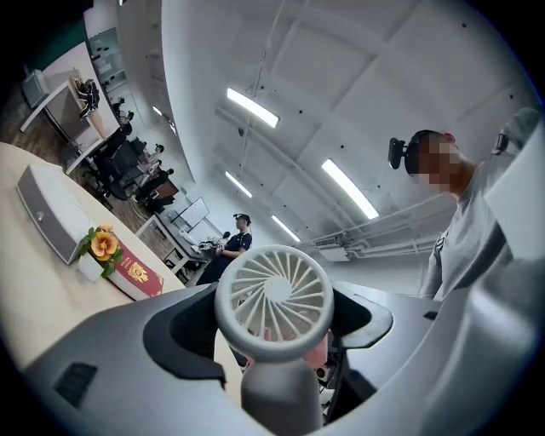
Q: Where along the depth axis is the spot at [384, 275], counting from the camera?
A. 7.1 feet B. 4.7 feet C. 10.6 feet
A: A.
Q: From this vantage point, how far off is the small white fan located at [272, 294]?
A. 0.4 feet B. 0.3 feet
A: B.
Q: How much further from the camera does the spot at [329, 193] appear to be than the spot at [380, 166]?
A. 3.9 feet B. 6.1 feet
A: A.
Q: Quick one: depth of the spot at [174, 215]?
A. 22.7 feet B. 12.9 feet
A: B.
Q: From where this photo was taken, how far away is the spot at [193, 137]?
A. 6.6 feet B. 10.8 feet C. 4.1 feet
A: B.
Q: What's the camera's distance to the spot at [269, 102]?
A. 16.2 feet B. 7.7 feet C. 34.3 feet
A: B.
